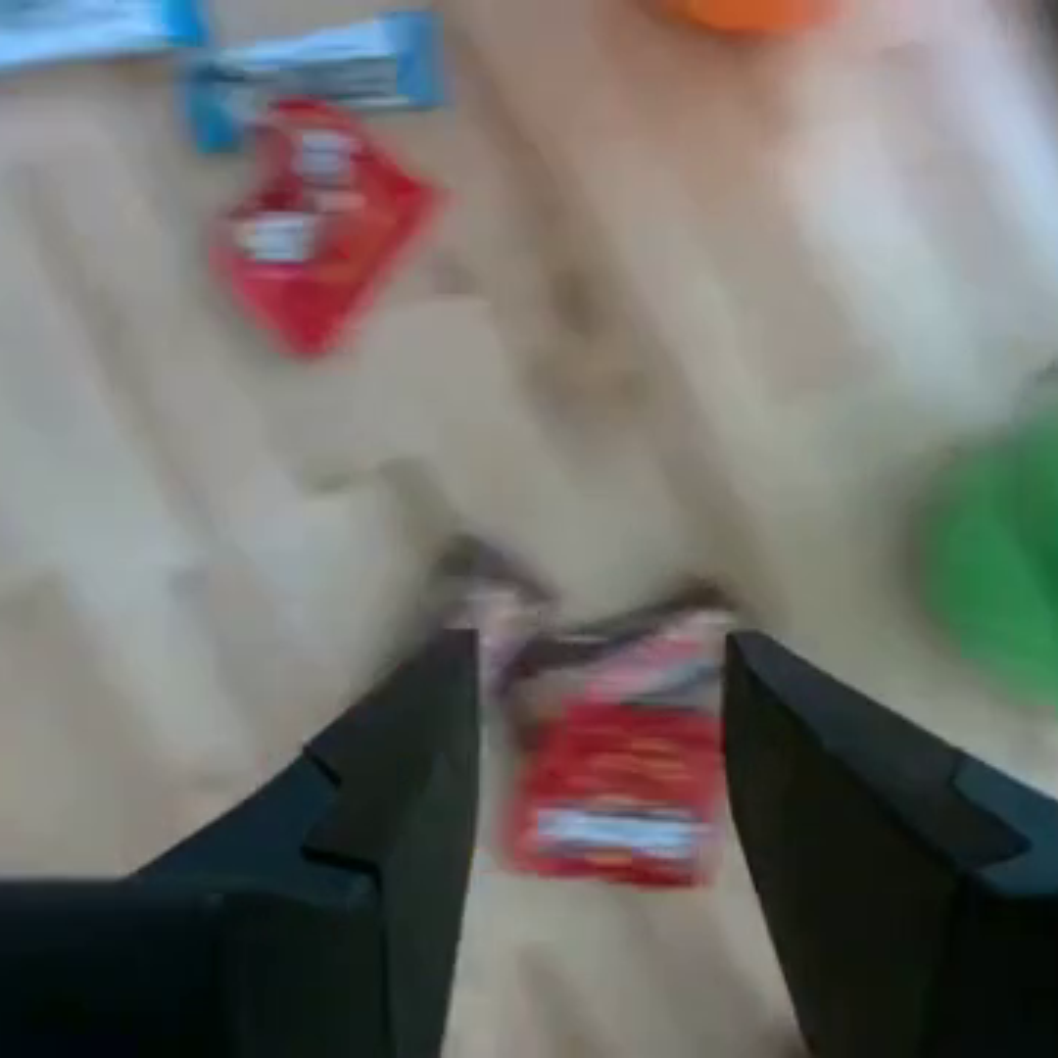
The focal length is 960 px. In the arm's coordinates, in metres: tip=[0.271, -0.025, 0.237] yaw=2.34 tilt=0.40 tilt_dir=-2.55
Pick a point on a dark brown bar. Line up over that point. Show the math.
Dark brown bar: pixel (492, 589)
Where the gripper would land: (515, 596)
Gap right in the picture ≈ -0.009 m
Gap up in the picture ≈ 0.003 m
Picture right, in the arm's axes = (cos(yaw), sin(yaw)) = (cos(2.34), sin(2.34)) = (-0.696, 0.718)
Picture up, in the arm's axes = (-sin(yaw), cos(yaw)) = (-0.718, -0.696)
Move = gap right × picture right + gap up × picture up = -0.009 × (-0.696, 0.718) + 0.003 × (-0.718, -0.696) = (0.004, -0.009) m
Target = tip + move = (0.271, -0.025) + (0.004, -0.009) = (0.275, -0.034) m
Distance to move = √(0.004² + (-0.009)²) = 0.010 m
Already lined up (within 0.02 m)? 0.010 < 0.02, so yes
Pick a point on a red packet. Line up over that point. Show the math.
Red packet: pixel (609, 780)
Where the gripper would land: (515, 596)
Gap right in the picture ≈ 0.035 m
Gap up in the picture ≈ -0.067 m
Picture right, in the arm's axes = (cos(yaw), sin(yaw)) = (cos(2.34), sin(2.34)) = (-0.696, 0.718)
Picture up, in the arm's axes = (-sin(yaw), cos(yaw)) = (-0.718, -0.696)
Move = gap right × picture right + gap up × picture up = 0.035 × (-0.696, 0.718) + (-0.067) × (-0.718, -0.696) = (0.024, 0.072) m
Target = tip + move = (0.271, -0.025) + (0.024, 0.072) = (0.295, 0.047) m
Distance to move = √(0.024² + 0.072²) = 0.076 m
Already lined up (within 0.02 m)? 0.076 ≥ 0.02, so no
